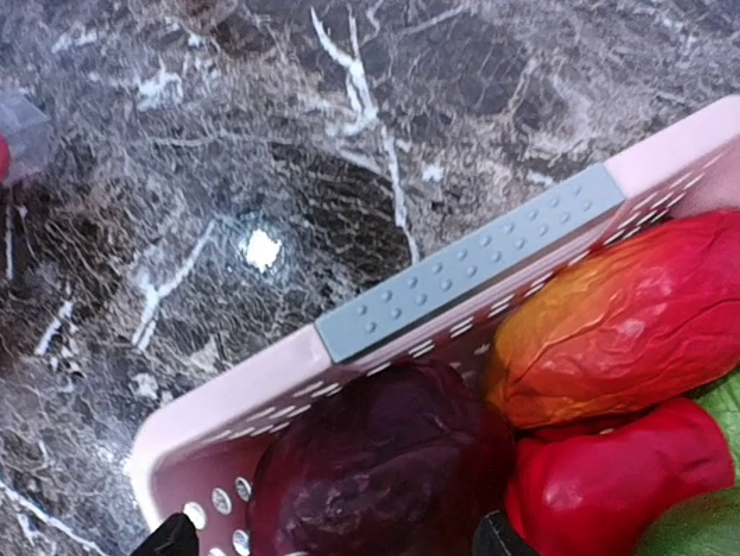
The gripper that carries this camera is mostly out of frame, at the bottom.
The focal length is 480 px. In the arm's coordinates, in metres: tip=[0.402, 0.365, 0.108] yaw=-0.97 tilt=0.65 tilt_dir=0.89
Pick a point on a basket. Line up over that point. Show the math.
Basket: at (728, 157)
Where the gripper would land: (351, 519)
Gap right in the picture ≈ 0.110 m
Gap up in the picture ≈ 0.090 m
Picture right, in the arm's axes = (cos(yaw), sin(yaw)) = (cos(-0.97), sin(-0.97)) = (0.565, -0.825)
Picture up, in the arm's axes = (-sin(yaw), cos(yaw)) = (0.825, 0.565)
Move = gap right * picture right + gap up * picture up = 0.110 * (0.565, -0.825) + 0.090 * (0.825, 0.565) = (0.136, -0.040) m
New position = tip + move = (0.402, 0.365) + (0.136, -0.040) = (0.538, 0.325) m
Distance to move = sqrt(0.136^2 + (-0.040)^2) = 0.142 m
Lined up already (within 0.02 m)? 0.142 >= 0.02, so no
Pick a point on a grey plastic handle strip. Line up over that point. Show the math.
Grey plastic handle strip: at (504, 245)
Where the gripper would land: (351, 519)
Gap right in the picture ≈ 0.037 m
Gap up in the picture ≈ 0.063 m
Picture right, in the arm's axes = (cos(yaw), sin(yaw)) = (cos(-0.97), sin(-0.97)) = (0.565, -0.825)
Picture up, in the arm's axes = (-sin(yaw), cos(yaw)) = (0.825, 0.565)
Move = gap right * picture right + gap up * picture up = 0.037 * (0.565, -0.825) + 0.063 * (0.825, 0.565) = (0.073, 0.005) m
New position = tip + move = (0.402, 0.365) + (0.073, 0.005) = (0.475, 0.370) m
Distance to move = sqrt(0.073^2 + 0.005^2) = 0.073 m
Lined up already (within 0.02 m)? 0.073 >= 0.02, so no
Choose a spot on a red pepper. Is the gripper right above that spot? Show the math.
Red pepper: at (585, 493)
Where the gripper would land: (351, 519)
Gap right in the picture ≈ 0.060 m
Gap up in the picture ≈ 0.003 m
Picture right, in the arm's axes = (cos(yaw), sin(yaw)) = (cos(-0.97), sin(-0.97)) = (0.565, -0.825)
Picture up, in the arm's axes = (-sin(yaw), cos(yaw)) = (0.825, 0.565)
Move = gap right * picture right + gap up * picture up = 0.060 * (0.565, -0.825) + 0.003 * (0.825, 0.565) = (0.036, -0.048) m
New position = tip + move = (0.402, 0.365) + (0.036, -0.048) = (0.438, 0.317) m
Distance to move = sqrt(0.036^2 + (-0.048)^2) = 0.060 m
Lined up (within 0.02 m)? 0.060 >= 0.02, so no
